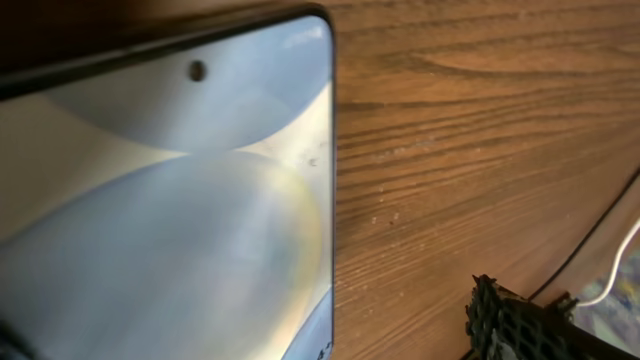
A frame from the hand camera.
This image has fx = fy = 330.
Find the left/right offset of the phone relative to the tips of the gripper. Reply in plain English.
Close to 0.032m to the left.

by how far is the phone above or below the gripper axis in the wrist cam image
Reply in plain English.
You need 0.051m up.

